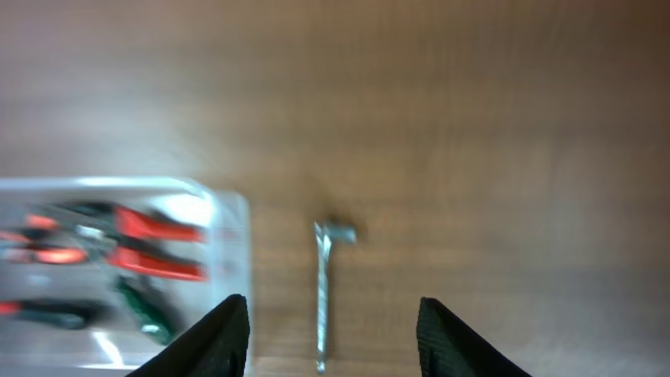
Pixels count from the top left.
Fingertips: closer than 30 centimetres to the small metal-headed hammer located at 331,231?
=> yes
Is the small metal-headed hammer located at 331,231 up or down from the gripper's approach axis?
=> down
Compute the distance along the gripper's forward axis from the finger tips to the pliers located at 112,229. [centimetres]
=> 16.9 centimetres
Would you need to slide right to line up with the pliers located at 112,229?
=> no
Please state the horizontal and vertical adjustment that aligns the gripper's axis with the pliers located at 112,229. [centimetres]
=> 18.5 centimetres left / 7.8 centimetres down
